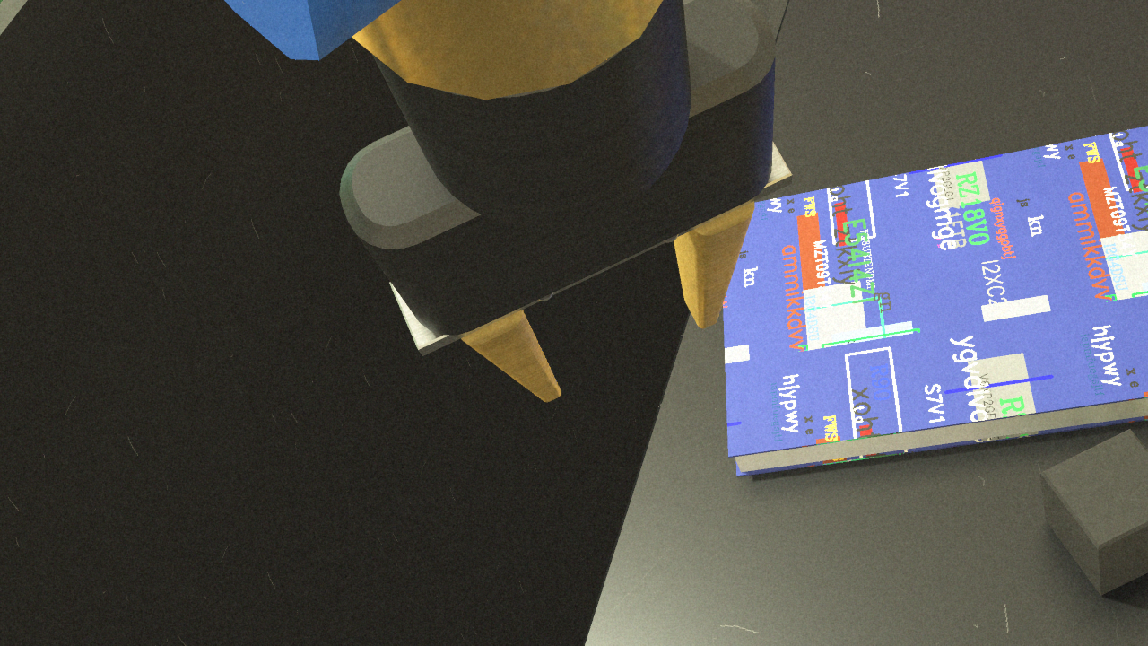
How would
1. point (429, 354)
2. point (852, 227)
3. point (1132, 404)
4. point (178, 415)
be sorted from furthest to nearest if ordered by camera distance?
1. point (429, 354)
2. point (178, 415)
3. point (852, 227)
4. point (1132, 404)

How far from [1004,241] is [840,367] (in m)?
0.097

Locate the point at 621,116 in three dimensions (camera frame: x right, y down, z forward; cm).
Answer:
(0.8, -3.5, 22.7)

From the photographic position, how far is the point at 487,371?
3.929 feet

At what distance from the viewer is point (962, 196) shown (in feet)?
2.053

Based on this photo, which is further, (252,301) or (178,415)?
(252,301)

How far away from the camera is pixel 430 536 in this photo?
1.123 m

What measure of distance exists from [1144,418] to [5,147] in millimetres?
579

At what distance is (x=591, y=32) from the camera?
7.76 inches

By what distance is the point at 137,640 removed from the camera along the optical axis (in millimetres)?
817

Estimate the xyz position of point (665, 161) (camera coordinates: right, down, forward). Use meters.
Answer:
(0.018, -0.031, 0.257)

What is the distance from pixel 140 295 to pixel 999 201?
50.0 cm

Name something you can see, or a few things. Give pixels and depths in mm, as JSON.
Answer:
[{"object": "cube", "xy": [1102, 510], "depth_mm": 485}]

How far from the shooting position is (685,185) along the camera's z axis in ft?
0.977

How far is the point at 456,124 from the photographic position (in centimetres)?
22.2

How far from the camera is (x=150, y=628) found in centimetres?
82.6

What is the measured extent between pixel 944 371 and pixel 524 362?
272 mm

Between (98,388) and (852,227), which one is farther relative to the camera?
(98,388)
